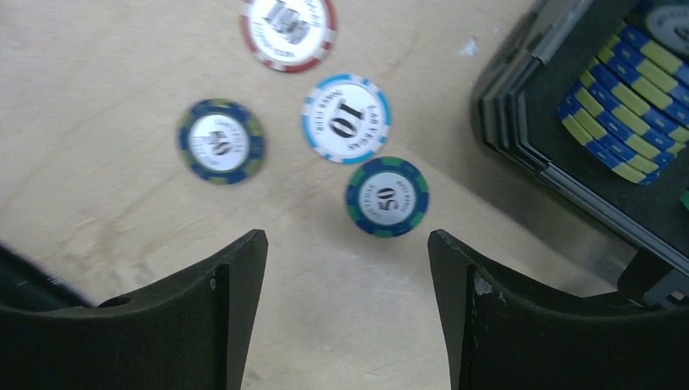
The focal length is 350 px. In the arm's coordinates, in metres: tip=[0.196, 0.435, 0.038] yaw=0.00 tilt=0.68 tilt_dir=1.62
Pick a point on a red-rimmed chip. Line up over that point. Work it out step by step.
Red-rimmed chip: at (288, 33)
Where the gripper would land: (350, 219)
Offset right in the image ≈ -0.026 m
Offset up in the image ≈ 0.085 m
Image right, in the arm's axes = (cos(yaw), sin(yaw)) = (cos(0.00), sin(0.00)) = (1.000, 0.000)
Image up, in the arm's axes = (-sin(yaw), cos(yaw)) = (0.000, 1.000)
Move = offset right · image right + offset up · image up = -0.026 · (1.000, 0.000) + 0.085 · (0.000, 1.000) = (-0.026, 0.085) m
Target = tip + move = (0.196, 0.435) + (-0.026, 0.085) = (0.170, 0.520) m
Distance to move = √((-0.026)² + 0.085²) = 0.089 m
Lined up to begin with (within 0.02 m)? 0.089 ≥ 0.02, so no
